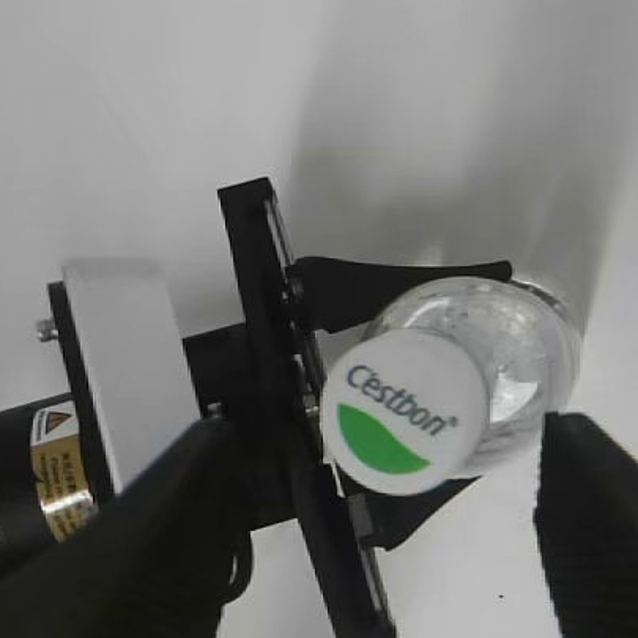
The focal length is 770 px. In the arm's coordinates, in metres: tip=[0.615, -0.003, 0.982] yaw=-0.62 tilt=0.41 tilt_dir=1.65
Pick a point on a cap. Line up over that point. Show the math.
Cap: at (404, 407)
Going straight down, the gripper lands at: (430, 421)
Offset right in the image ≈ -0.005 m
Offset up in the image ≈ 0.002 m
Image right, in the arm's axes = (cos(yaw), sin(yaw)) = (cos(-0.62), sin(-0.62)) = (0.814, -0.581)
Image up, in the arm's axes = (-sin(yaw), cos(yaw)) = (0.581, 0.814)
Move = offset right * image right + offset up * image up = -0.005 * (0.814, -0.581) + 0.002 * (0.581, 0.814) = (-0.003, 0.005) m
Target = tip + move = (0.615, -0.003) + (-0.003, 0.005) = (0.612, 0.002) m
Distance to move = sqrt((-0.003)^2 + 0.005^2) = 0.006 m
Lined up before the move (within 0.02 m)? 0.006 < 0.02, so yes
